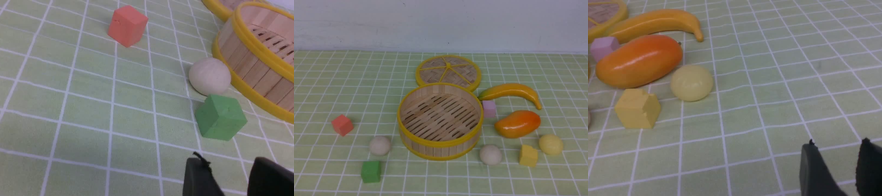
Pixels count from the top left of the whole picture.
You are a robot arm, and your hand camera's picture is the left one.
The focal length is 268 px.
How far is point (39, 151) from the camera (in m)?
0.220
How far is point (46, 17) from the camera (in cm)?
34.0
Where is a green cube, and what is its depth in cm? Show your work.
Pixel: (220, 117)
Opposite edges: (194, 113), (246, 121)
Size in the image = √((246 − 194)² + (121 − 113)²) = 53 px
Actual size ≈ 5.6 cm
Depth = focal length × actual size / size in the image = 268 × 5.6 / 53 = 28.3 cm
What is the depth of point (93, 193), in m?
0.213
